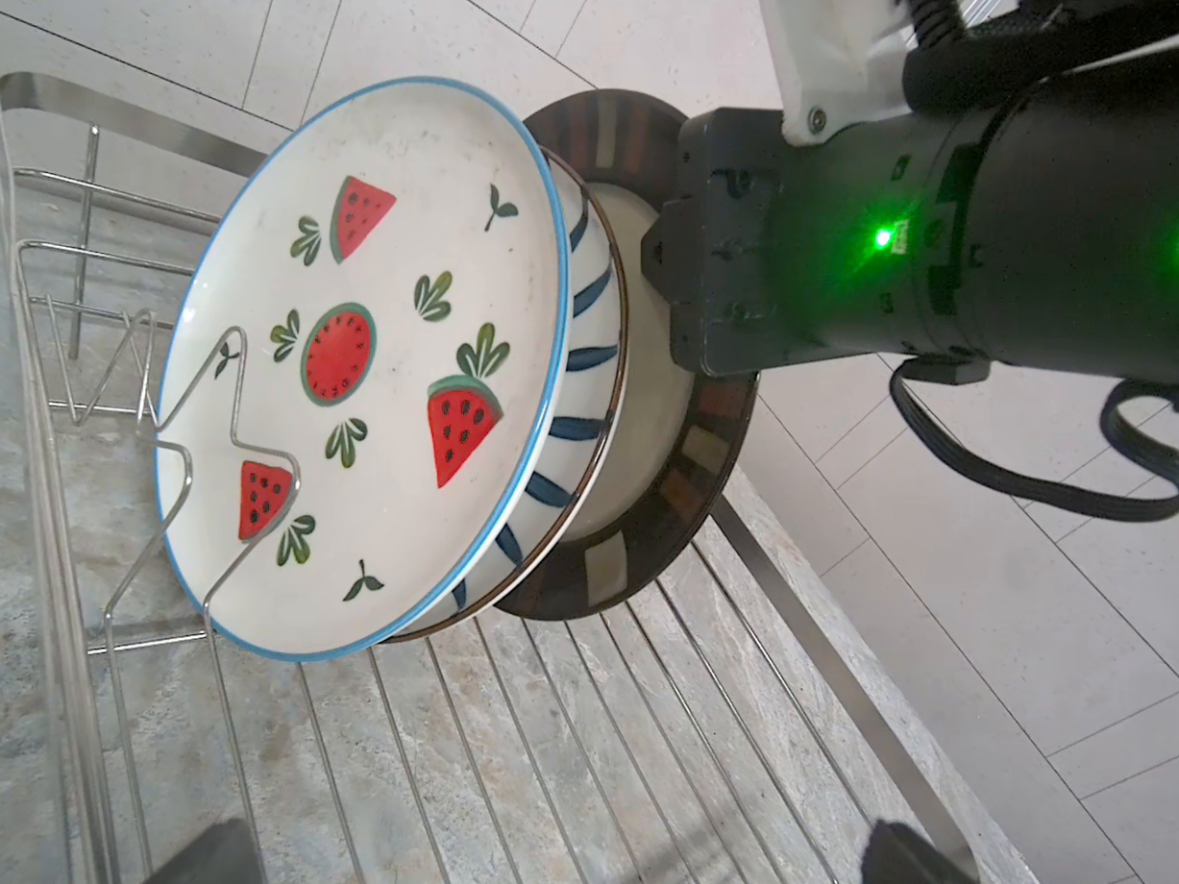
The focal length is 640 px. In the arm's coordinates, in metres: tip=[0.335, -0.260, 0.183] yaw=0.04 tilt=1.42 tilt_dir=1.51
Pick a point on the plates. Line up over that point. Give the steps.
Plates: pixel (364, 351)
Going straight down, the gripper lands: below the image
Gap right in the image ≈ -0.053 m
Gap up in the image ≈ 0.184 m
Image right, in the arm's axes = (cos(yaw), sin(yaw)) = (cos(0.04), sin(0.04)) = (0.999, 0.040)
Image up, in the arm's axes = (-sin(yaw), cos(yaw)) = (-0.040, 0.999)
Move = gap right × image right + gap up × image up = -0.053 × (0.999, 0.040) + 0.184 × (-0.040, 0.999) = (-0.060, 0.182) m
Goal = tip + move = (0.335, -0.260) + (-0.060, 0.182) = (0.275, -0.078) m
Length of the move = √((-0.060)² + 0.182²) = 0.192 m
Lined up before moving (within 0.02 m)? 0.192 ≥ 0.02, so no
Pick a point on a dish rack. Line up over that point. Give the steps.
Dish rack: pixel (513, 773)
Going straight down, the gripper lands: below the image
Gap right in the image ≈ 0.089 m
Gap up in the image ≈ 0.125 m
Image right, in the arm's axes = (cos(yaw), sin(yaw)) = (cos(0.04), sin(0.04)) = (0.999, 0.040)
Image up, in the arm's axes = (-sin(yaw), cos(yaw)) = (-0.040, 0.999)
Move = gap right × image right + gap up × image up = 0.089 × (0.999, 0.040) + 0.125 × (-0.040, 0.999) = (0.084, 0.128) m
Goal = tip + move = (0.335, -0.260) + (0.084, 0.128) = (0.419, -0.132) m
Length of the move = √(0.084² + 0.128²) = 0.153 m
Lined up before moving (within 0.02 m)? 0.153 ≥ 0.02, so no
